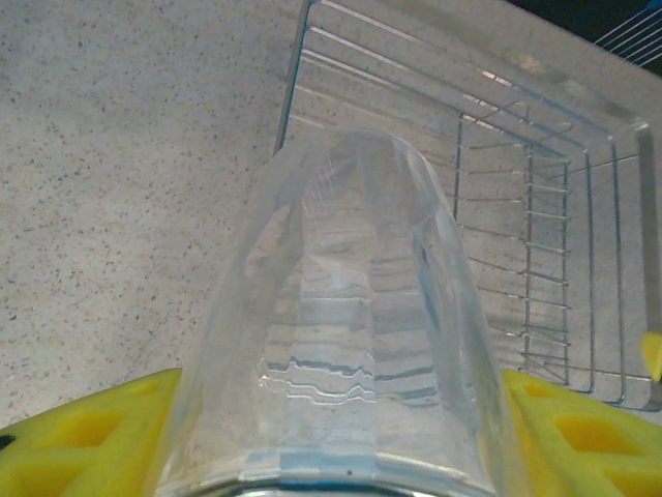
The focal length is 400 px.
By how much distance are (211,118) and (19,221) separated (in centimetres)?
16.9

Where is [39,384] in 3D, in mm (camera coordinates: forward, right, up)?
(281, -205, -96)

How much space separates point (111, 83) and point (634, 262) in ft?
2.229

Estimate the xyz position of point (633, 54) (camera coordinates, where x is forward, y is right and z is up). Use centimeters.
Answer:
(63.4, 48.1, 30.7)

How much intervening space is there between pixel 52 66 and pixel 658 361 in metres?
0.500

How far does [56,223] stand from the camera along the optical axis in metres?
0.300

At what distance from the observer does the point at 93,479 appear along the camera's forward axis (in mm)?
63

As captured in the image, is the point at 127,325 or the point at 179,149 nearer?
the point at 127,325

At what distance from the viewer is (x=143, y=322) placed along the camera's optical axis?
31.3 cm

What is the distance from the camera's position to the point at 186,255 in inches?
13.13

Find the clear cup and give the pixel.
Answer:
(352,311)

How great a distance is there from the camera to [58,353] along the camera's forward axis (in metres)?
0.288

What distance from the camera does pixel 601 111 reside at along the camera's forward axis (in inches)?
23.41

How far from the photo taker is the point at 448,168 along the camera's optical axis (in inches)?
18.06

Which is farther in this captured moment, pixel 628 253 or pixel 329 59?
pixel 628 253

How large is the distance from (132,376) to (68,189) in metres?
0.151

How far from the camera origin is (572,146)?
0.556m

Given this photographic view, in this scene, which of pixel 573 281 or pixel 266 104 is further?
pixel 573 281
